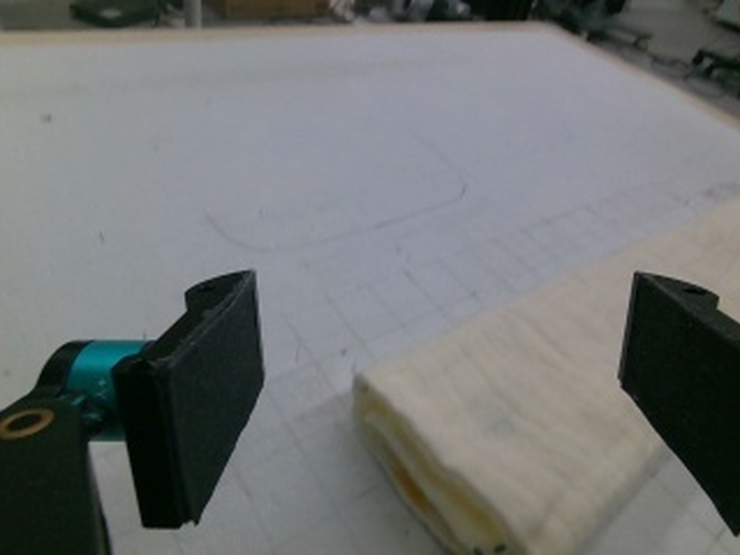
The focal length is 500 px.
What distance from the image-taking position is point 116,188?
0.760 feet

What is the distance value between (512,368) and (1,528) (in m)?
0.14

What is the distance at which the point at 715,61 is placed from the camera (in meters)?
2.98

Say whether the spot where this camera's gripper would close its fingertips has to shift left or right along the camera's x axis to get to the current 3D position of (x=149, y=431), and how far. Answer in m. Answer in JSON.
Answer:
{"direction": "left", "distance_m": 0.043}

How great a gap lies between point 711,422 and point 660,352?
0.02 meters

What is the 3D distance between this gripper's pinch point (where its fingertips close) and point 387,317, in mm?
90

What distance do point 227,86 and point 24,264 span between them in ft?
0.59

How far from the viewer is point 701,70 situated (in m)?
3.01

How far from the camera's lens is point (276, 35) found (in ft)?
1.32

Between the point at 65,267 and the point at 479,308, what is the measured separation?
164mm

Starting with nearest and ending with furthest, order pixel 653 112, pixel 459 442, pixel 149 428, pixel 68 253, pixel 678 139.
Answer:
pixel 149 428 → pixel 459 442 → pixel 68 253 → pixel 678 139 → pixel 653 112

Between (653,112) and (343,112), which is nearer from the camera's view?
(343,112)

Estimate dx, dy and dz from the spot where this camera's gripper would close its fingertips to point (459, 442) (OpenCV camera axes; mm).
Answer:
(9, 38, 24)

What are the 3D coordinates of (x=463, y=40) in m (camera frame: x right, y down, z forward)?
(0.091, -0.229, 0.480)

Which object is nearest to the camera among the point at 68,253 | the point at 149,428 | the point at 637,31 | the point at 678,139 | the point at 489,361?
the point at 149,428

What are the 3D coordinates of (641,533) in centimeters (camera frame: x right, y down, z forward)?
(8.5, 8.0, 15.3)

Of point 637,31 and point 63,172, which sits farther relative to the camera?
point 637,31

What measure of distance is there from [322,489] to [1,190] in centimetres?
18.6

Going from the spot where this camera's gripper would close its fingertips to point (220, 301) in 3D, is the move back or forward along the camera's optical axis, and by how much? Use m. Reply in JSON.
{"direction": "back", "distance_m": 0.026}

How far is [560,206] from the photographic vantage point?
28.7 centimetres

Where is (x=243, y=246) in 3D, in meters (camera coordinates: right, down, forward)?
(-0.054, -0.013, 0.218)

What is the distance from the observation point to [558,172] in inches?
12.45

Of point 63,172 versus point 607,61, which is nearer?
point 63,172

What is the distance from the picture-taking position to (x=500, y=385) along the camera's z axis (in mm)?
155

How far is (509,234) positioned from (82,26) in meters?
2.14

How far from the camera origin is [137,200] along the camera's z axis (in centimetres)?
22.9

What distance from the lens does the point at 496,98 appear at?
1.277 feet
